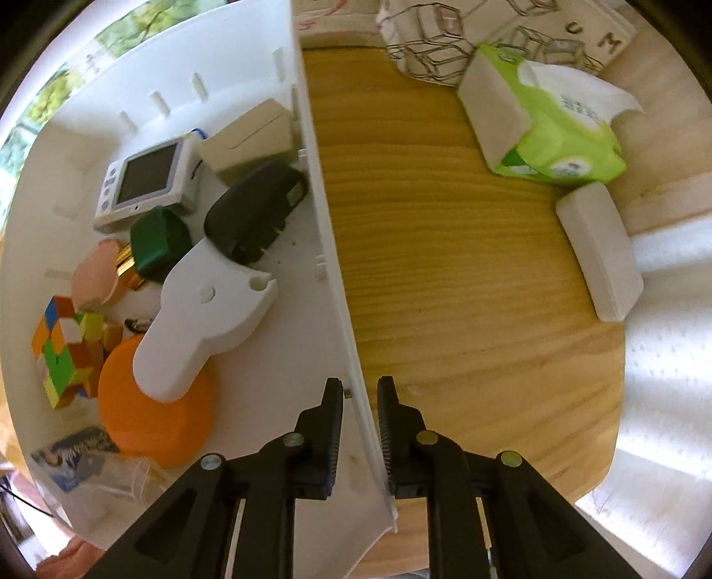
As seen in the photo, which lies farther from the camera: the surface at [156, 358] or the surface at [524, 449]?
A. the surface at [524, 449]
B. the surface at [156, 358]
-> A. the surface at [524, 449]
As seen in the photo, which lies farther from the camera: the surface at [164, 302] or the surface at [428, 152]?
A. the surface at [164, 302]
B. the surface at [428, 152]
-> B. the surface at [428, 152]
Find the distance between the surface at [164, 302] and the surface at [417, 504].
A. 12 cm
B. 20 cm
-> B. 20 cm
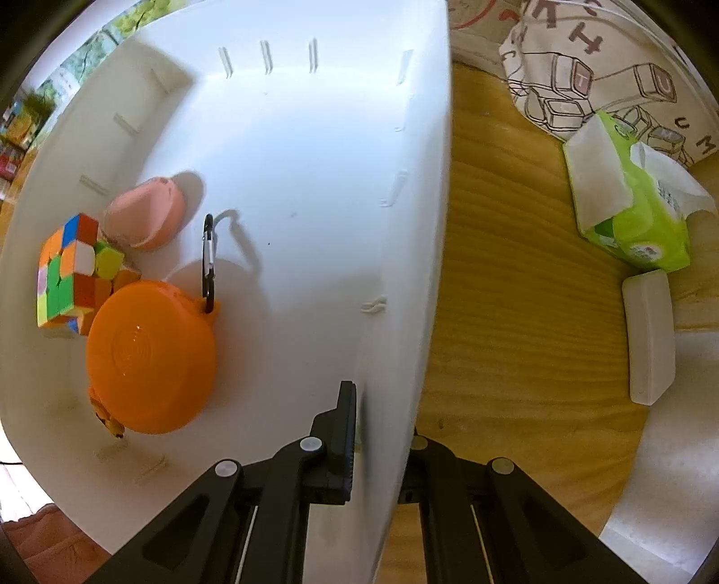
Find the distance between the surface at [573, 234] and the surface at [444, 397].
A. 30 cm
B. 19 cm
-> B. 19 cm
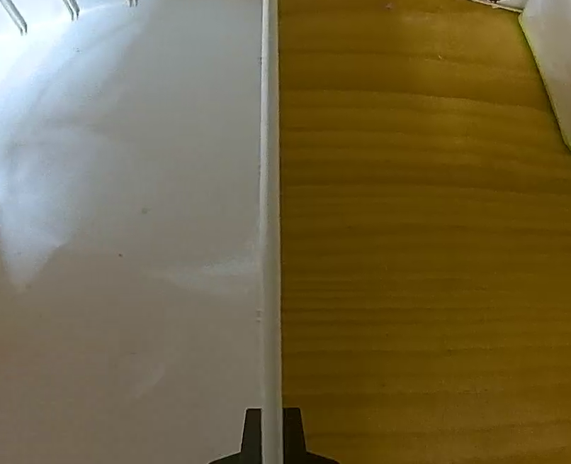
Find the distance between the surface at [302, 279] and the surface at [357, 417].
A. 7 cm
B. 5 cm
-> A. 7 cm
